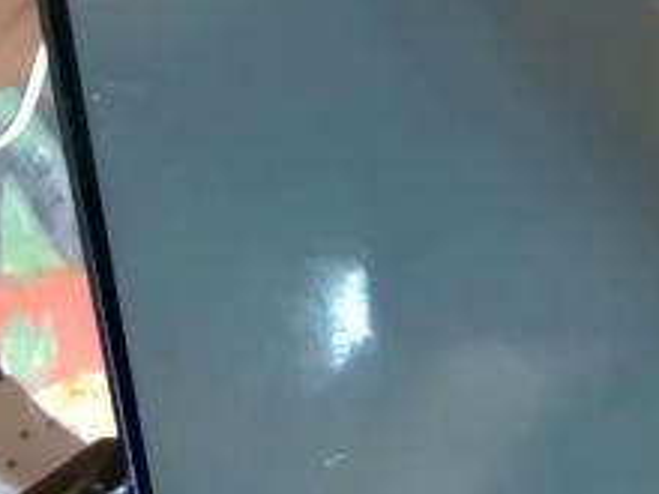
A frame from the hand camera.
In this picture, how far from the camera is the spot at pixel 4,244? 49.4 inches.
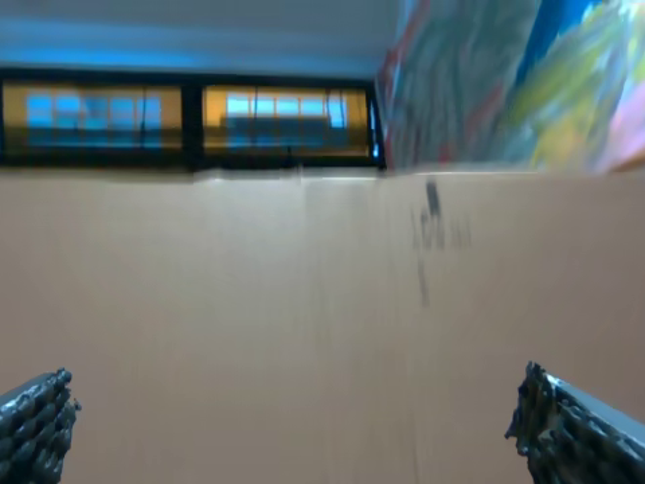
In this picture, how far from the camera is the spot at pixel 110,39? 55.2 inches.
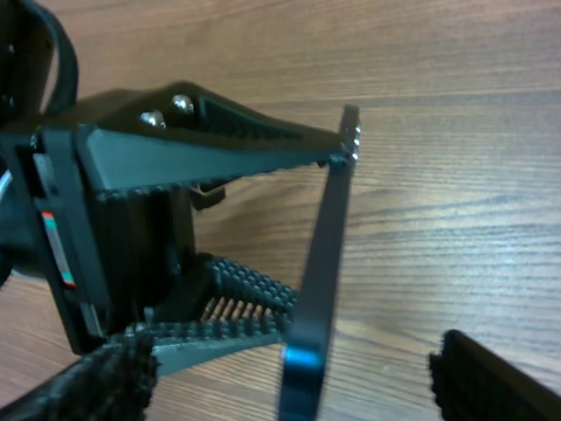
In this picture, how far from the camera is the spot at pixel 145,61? 19.6 inches.
